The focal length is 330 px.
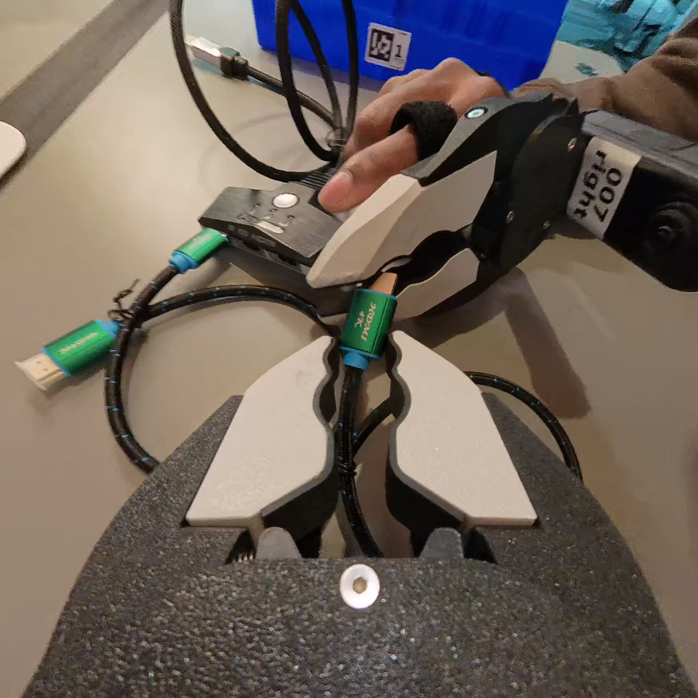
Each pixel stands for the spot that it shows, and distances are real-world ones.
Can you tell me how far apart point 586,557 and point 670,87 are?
338mm

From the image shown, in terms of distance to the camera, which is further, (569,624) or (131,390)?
(131,390)

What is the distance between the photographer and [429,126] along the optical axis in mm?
137

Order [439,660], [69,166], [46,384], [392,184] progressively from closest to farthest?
1. [439,660]
2. [392,184]
3. [46,384]
4. [69,166]

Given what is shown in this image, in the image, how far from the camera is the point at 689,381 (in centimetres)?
22.4

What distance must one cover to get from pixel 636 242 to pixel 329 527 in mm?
193

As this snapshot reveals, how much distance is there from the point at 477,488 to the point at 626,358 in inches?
9.30

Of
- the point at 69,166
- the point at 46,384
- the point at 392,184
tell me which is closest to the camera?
the point at 392,184

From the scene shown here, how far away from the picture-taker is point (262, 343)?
7.63 inches

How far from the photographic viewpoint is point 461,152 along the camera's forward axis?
0.126 meters

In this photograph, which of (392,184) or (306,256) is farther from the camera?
(306,256)

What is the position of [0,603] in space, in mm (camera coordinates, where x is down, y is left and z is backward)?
(97, 132, -126)

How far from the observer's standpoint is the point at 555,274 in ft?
0.845

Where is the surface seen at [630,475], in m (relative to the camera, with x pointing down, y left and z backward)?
(0.075, -0.167, -0.183)

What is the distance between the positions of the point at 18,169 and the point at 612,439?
419 millimetres

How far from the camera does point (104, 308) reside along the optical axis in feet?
0.628

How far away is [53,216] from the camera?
21.7 centimetres

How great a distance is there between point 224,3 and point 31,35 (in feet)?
0.640

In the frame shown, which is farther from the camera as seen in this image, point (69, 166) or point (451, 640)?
point (69, 166)

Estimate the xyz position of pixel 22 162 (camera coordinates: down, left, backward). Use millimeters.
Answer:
(-123, 216, -234)

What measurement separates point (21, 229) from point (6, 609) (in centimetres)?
20.0

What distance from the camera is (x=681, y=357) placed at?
9.18 inches

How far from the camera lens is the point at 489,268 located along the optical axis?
7.24 inches
